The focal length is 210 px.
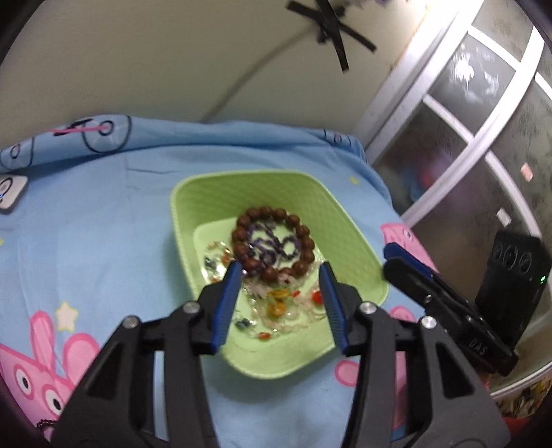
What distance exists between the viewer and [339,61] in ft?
1.005

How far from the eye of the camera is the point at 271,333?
0.542 ft

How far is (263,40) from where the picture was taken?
0.221 meters

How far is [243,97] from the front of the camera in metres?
0.292

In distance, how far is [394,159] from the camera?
509mm

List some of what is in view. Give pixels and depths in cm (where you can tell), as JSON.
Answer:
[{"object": "light green tray", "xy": [214, 196], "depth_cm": 20.1}, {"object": "white framed window", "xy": [465, 137]}, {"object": "small white card", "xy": [10, 192]}, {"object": "blue cloth", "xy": [86, 224]}, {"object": "dark purple bracelet", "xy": [272, 244]}]

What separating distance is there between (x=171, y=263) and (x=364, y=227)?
10.77 inches

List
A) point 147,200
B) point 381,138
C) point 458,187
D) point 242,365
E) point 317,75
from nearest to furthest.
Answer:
1. point 242,365
2. point 147,200
3. point 317,75
4. point 458,187
5. point 381,138

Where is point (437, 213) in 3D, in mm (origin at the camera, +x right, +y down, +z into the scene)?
(382, -10, 405)

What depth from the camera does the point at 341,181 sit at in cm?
38.8

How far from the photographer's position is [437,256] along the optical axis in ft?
1.380

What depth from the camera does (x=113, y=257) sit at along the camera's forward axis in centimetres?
14.8

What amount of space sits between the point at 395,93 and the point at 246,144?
399 millimetres

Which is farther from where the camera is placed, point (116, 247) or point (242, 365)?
point (116, 247)

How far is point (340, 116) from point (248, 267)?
0.424 metres

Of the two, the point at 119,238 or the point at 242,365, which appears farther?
the point at 119,238

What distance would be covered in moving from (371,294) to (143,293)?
0.209 m

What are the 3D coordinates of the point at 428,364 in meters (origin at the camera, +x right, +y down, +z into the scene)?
(0.048, 0.046, 0.042)
